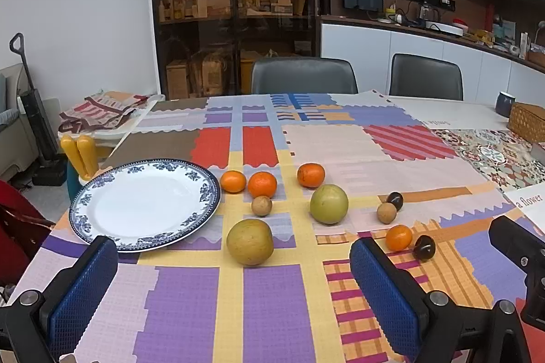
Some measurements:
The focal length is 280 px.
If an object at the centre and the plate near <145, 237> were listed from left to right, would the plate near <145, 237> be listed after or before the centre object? before
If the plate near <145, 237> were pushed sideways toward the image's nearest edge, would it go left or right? left
